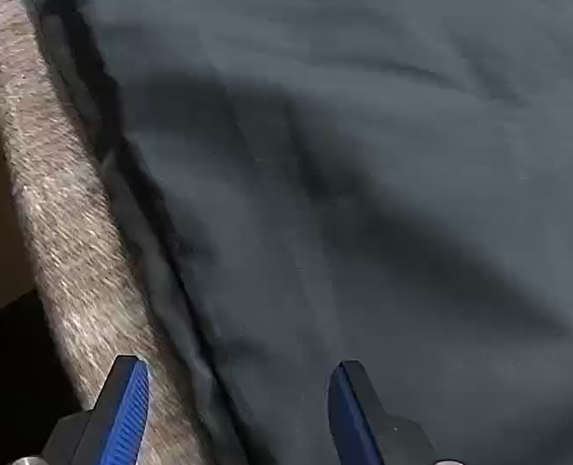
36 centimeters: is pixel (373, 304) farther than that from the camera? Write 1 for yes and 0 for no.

0

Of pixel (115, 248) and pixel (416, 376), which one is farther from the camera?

Of pixel (416, 376) and pixel (115, 248), the more remote from the camera is pixel (115, 248).

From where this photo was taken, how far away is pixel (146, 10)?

By my estimate, pixel (146, 10) is 17.8 centimeters from the camera.

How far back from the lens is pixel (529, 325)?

In camera coordinates, pixel (529, 325) has a depth of 15.0 centimeters.

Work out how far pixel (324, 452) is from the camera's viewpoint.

Pixel (324, 452) has a depth from the camera of 13.1 centimeters.

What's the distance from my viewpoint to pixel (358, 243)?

Relative to the camera, pixel (358, 243) sits at a depth of 15.0 centimeters.

